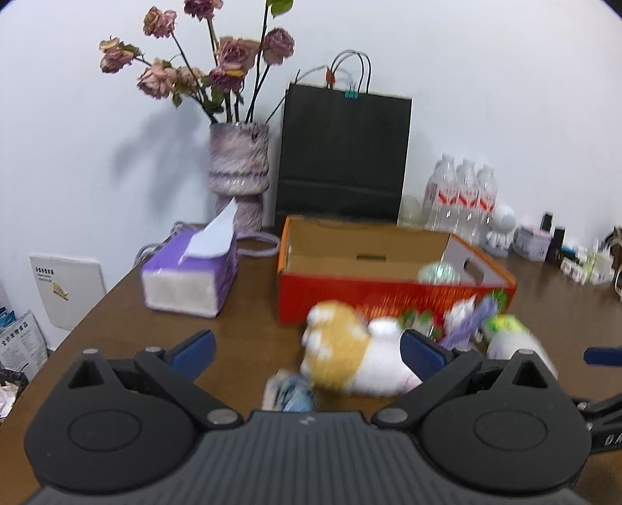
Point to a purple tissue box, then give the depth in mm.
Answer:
[191,272], 317 mm

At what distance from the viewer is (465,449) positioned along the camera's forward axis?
0.043 metres

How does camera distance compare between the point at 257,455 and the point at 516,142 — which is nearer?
the point at 257,455

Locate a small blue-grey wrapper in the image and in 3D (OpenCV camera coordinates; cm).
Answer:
[289,394], at (-1.6, 11.2, 22.5)

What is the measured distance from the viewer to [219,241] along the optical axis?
0.336m

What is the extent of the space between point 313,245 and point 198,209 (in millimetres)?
345

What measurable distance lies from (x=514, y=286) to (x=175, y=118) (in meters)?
0.783

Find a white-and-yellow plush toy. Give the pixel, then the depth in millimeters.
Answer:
[358, 357], 234 millimeters

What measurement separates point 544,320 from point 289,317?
43.6cm

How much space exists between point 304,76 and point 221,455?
696 mm

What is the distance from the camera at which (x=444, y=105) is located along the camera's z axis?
23.33 inches

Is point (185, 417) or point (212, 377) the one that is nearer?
point (185, 417)

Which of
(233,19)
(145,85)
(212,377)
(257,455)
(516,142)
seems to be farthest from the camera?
(516,142)

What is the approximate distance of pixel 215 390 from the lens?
9.45 inches

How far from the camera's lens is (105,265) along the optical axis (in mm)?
764

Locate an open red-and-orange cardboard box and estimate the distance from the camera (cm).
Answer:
[388, 289], 32.8 cm

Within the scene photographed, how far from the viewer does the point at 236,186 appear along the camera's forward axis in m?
0.553

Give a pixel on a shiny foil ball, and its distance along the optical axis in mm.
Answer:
[438, 272], 400 mm

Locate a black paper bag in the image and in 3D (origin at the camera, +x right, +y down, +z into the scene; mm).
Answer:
(342,155), at (67, -210, 549)

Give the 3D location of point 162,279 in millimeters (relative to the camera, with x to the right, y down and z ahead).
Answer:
(-177, 23, 318)

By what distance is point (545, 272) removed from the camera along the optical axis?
0.582 m

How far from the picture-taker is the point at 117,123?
0.599 metres

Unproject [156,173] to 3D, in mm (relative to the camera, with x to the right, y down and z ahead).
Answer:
(-398, -229, 660)
